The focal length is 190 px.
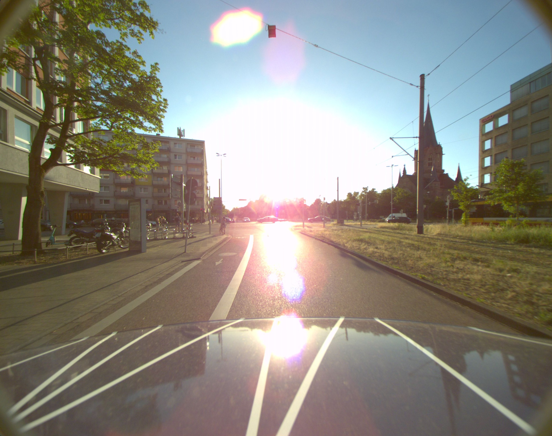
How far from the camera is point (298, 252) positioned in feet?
28.0

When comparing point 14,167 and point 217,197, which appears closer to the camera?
point 14,167

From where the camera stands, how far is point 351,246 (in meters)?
9.26

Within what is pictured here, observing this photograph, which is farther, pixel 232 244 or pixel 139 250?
pixel 232 244

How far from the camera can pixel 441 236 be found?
42.4ft

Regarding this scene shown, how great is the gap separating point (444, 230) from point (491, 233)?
127 inches

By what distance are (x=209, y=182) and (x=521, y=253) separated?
75.2 meters

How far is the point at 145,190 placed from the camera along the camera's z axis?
150 ft

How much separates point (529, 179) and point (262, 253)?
49.2 feet

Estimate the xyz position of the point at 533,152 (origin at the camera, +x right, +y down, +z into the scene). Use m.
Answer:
(43.23, -11.37, 32.70)

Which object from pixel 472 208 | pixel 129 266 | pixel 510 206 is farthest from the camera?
pixel 472 208

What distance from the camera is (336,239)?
34.8 ft

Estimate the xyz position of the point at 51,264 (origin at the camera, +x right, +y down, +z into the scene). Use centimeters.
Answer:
(-815, 159, 700)

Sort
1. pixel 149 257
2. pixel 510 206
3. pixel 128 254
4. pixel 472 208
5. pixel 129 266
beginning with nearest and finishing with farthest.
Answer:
pixel 129 266 → pixel 149 257 → pixel 128 254 → pixel 510 206 → pixel 472 208

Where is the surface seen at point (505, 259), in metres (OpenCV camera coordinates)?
(7.52, 1.31, 6.39)

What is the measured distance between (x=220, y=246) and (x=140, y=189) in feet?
149

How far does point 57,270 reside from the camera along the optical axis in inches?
242

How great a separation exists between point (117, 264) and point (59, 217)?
700 inches

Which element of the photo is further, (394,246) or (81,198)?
(81,198)

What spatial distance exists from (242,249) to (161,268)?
4.02 metres

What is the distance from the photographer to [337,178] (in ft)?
96.4

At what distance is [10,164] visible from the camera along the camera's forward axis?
10.6 metres

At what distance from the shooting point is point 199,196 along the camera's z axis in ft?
158
